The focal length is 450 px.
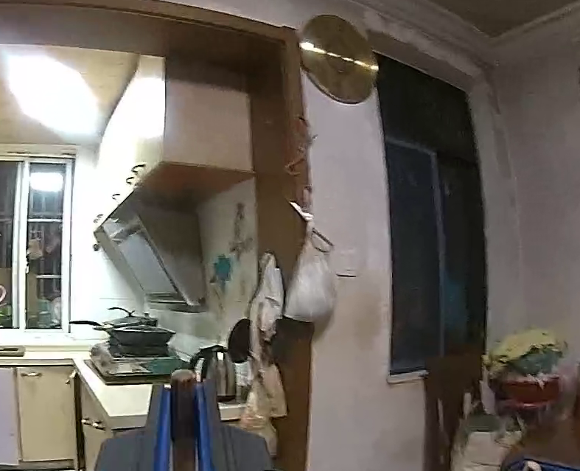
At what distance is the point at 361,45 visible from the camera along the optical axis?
1663 millimetres

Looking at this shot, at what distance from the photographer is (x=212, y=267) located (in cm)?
209.9

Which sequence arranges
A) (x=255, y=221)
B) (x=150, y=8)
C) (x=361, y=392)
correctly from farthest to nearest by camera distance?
(x=255, y=221)
(x=361, y=392)
(x=150, y=8)

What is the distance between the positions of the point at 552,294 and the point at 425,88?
1162 millimetres

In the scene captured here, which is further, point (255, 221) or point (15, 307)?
point (15, 307)

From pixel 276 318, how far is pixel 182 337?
1085 millimetres

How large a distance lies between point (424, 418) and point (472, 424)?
207mm

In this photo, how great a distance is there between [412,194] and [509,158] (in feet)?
2.662

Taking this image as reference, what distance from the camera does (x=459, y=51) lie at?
2.147m

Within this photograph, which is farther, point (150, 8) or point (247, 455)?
point (150, 8)

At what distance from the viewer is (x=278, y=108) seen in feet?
5.070

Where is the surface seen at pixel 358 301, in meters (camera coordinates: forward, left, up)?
(1.526, -0.238, -0.217)

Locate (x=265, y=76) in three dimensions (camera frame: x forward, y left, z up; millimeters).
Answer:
(1619, 69, 593)

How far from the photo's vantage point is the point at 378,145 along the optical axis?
168.6cm

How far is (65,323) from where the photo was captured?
3.012 m

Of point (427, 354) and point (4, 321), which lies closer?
point (427, 354)

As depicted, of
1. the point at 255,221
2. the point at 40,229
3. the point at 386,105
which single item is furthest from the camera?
the point at 40,229

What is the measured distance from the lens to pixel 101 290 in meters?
3.081

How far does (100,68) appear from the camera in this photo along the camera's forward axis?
205.4 centimetres

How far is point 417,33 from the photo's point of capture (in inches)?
77.41

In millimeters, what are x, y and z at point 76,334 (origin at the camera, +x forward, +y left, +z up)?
(2988, 1551, -714)

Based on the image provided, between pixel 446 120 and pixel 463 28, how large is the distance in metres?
0.531

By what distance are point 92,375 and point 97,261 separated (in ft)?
4.369
